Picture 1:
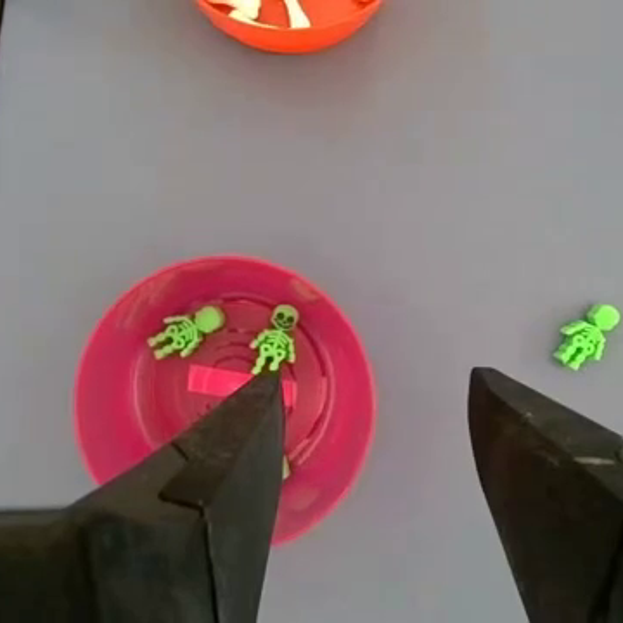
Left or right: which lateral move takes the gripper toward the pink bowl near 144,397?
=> left
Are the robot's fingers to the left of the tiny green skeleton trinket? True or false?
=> false
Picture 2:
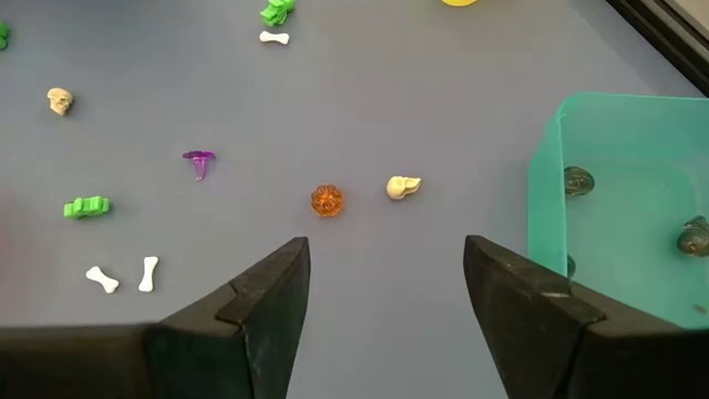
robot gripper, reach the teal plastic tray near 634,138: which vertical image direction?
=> up
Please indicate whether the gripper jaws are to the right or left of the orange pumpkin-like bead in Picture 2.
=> right
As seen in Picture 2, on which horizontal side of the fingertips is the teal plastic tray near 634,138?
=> right
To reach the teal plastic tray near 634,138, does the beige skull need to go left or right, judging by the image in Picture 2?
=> right
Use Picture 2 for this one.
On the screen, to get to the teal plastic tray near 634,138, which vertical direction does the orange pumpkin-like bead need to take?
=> up
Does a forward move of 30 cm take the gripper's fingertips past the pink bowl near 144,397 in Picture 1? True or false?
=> true
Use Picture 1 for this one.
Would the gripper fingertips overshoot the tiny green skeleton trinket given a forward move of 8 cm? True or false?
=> false
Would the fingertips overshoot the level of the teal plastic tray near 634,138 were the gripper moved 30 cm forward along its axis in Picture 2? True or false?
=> true
